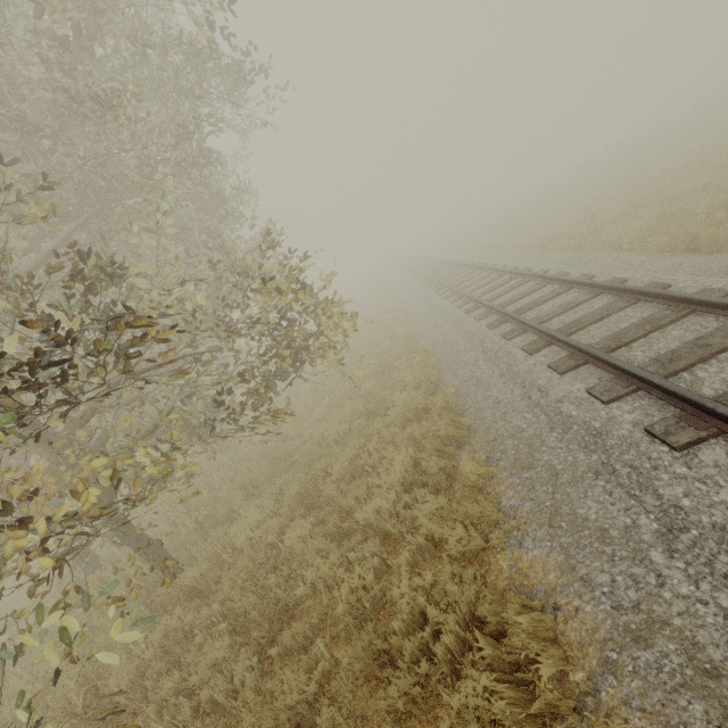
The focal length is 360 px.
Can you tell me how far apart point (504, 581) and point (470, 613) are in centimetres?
47

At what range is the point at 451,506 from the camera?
4.84 m

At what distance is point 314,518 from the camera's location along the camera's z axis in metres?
6.39

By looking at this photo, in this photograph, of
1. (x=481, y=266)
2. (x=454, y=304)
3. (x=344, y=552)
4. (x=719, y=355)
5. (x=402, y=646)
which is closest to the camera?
(x=402, y=646)

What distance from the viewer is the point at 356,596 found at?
4.36 meters

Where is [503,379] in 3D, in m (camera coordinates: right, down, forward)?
(2.51, 0.28, 6.55)

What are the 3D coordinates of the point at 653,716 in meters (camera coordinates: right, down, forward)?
(1.75, 2.12, 2.20)

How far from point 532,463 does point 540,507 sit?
682 millimetres

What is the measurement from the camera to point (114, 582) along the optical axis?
2836 mm

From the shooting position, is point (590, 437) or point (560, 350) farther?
point (560, 350)

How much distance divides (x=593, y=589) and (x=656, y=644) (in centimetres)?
50

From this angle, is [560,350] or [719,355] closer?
[719,355]

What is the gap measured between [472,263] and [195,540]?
15.6m

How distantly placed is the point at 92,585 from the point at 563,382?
18.8ft

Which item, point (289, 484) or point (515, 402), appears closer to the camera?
point (515, 402)

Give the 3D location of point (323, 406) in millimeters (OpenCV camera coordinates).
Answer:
(-1237, 1306, 11148)

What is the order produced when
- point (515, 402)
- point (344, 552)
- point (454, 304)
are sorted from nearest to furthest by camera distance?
point (344, 552)
point (515, 402)
point (454, 304)

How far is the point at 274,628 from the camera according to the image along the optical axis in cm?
479

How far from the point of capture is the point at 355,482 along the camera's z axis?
6.37 m

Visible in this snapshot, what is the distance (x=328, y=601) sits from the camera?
4.45 meters

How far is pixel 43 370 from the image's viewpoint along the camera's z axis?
2.48m

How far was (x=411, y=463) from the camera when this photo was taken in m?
5.95

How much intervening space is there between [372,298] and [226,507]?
2132 cm
